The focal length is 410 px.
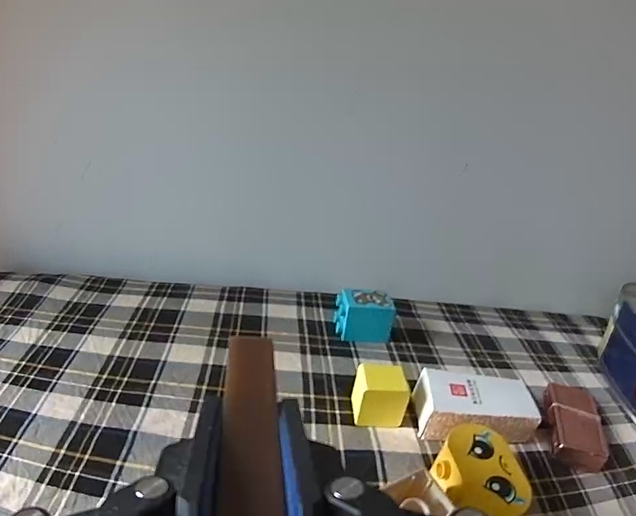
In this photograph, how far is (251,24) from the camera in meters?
0.31

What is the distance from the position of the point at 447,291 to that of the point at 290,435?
33.8 cm

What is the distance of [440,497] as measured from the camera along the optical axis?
13.3 centimetres

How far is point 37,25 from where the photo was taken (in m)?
0.28

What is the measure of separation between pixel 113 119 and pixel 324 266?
9.58 inches

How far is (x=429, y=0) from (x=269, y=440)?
1.228 feet

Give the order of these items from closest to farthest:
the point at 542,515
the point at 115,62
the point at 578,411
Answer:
the point at 542,515 < the point at 578,411 < the point at 115,62

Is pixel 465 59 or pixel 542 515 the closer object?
pixel 542 515

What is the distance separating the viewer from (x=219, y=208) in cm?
35.7

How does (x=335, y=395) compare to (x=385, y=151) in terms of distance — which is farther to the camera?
(x=385, y=151)

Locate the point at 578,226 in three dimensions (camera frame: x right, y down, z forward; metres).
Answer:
(0.300, -0.046, 0.390)

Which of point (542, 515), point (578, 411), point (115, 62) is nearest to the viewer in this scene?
point (542, 515)

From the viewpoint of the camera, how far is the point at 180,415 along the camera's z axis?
0.21m

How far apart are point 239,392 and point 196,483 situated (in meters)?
0.04

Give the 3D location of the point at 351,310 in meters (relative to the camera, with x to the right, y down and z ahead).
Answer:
(0.025, 0.038, 0.298)

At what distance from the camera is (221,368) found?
0.25 meters

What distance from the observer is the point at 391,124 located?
34.6cm

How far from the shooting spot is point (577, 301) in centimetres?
41.9

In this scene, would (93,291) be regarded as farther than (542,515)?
Yes

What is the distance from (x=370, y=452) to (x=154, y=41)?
1.187ft

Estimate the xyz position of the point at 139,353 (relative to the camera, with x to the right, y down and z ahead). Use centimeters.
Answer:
(-12.3, 6.5, 25.3)

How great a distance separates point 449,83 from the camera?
33.6 centimetres

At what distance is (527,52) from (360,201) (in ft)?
0.78
